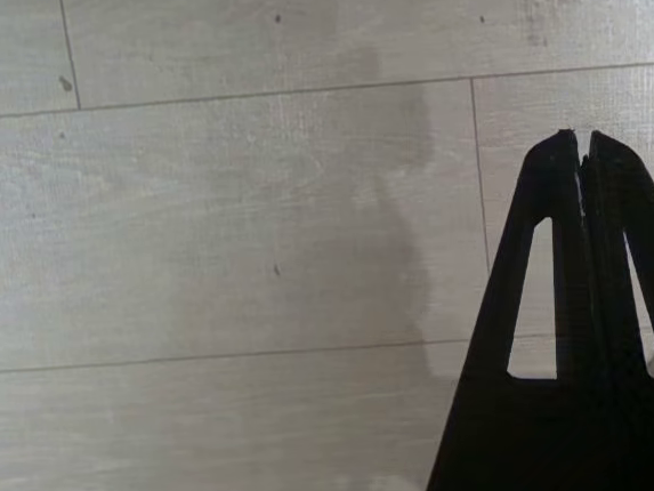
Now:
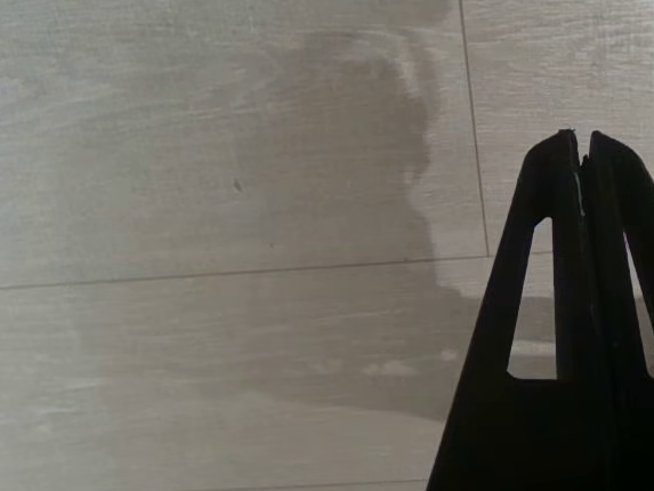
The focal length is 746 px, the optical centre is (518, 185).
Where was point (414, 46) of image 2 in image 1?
[435, 149]
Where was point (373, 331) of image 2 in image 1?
[388, 412]
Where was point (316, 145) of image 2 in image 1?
[348, 234]
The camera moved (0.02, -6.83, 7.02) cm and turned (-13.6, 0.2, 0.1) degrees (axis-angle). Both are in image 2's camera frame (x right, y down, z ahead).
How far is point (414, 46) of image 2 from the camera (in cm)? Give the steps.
In image 1: (435, 149)
Lens distortion: small
Corrected for the turn = (435, 149) rotated by (13.6, -0.2, -0.1) degrees = (429, -34)
Disparity in y = -34 - 46 = -80 px
Pixels from centre = -34 - 185 = -219 px
Depth = (focal length * move down - pixels from centre * move ahead) / disparity = (746 * (-6.83) - (-219) * 7.02) / (-80) = (-5095.18 - (-1537.38)) / (-80) = -3557.8 / (-80) = 44.5 cm
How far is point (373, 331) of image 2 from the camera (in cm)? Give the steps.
In image 1: (388, 412)
Lens distortion: small
Corrected for the turn = (388, 412) rotated by (13.6, -0.2, -0.1) degrees = (391, 229)
Disparity in y = 229 - 331 = -102 px
Pixels from centre = 229 - 185 = 44 px
Depth = (focal length * move down - pixels from centre * move ahead) / disparity = (746 * (-6.83) - 44 * 7.02) / (-102) = (-5095.18 - 308.88) / (-102) = -5404.06 / (-102) = 53.0 cm
